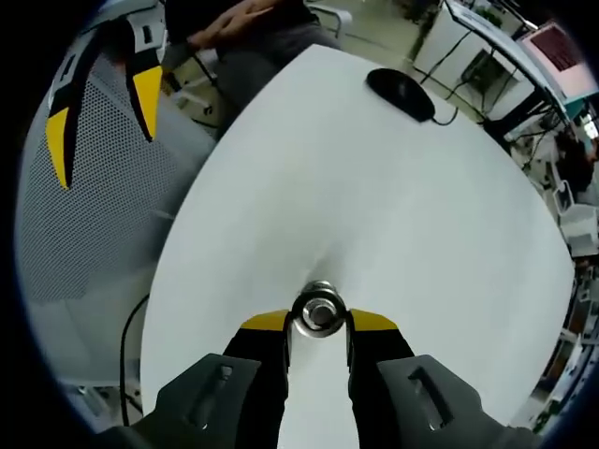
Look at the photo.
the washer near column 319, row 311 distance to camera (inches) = 4.9
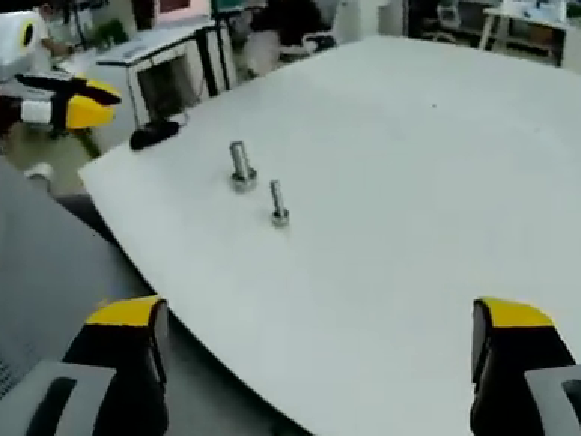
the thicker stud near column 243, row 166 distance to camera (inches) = 16.3
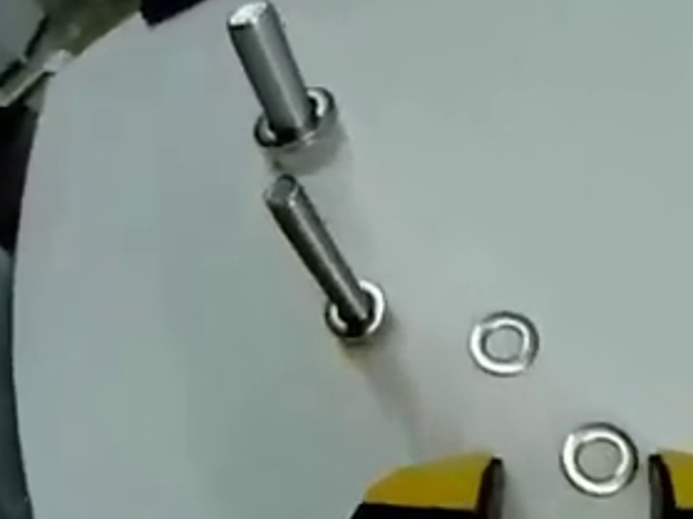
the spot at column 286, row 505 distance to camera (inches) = 5.5
